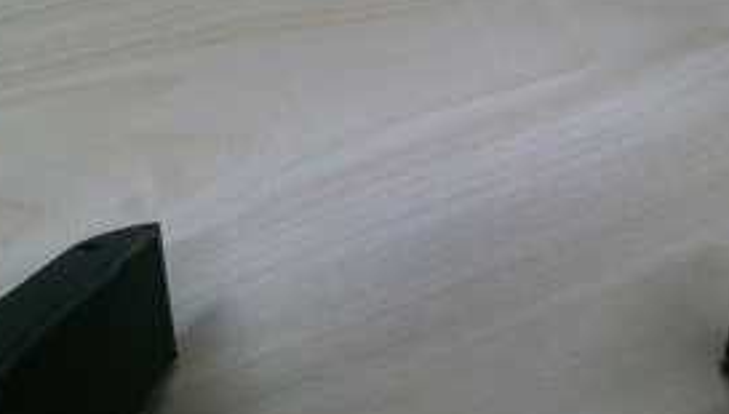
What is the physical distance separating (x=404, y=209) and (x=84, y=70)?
0.080m

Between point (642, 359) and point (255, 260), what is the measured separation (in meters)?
0.074

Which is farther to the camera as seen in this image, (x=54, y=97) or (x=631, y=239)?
(x=54, y=97)

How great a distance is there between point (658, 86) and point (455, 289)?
0.066 m

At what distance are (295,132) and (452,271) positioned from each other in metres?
0.045

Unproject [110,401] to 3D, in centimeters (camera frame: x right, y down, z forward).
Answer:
(-3.4, 2.6, 7.8)

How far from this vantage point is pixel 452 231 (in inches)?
4.47

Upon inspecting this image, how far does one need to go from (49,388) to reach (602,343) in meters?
0.087

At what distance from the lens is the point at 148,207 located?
119mm

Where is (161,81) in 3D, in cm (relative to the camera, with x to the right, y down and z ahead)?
(-4.5, -2.8, 13.3)

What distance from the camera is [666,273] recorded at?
0.108m

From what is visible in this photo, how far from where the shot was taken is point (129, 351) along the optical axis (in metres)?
0.082

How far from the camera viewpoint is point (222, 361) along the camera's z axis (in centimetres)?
10.5

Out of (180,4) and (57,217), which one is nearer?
(57,217)

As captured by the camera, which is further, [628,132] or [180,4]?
[180,4]

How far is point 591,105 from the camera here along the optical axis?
0.124m

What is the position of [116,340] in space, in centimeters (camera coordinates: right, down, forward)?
(-3.3, 1.8, 7.9)

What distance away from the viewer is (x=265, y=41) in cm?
13.6

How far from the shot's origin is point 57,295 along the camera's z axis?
0.237ft

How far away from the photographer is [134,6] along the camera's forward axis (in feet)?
0.468

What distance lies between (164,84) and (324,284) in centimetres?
6.0
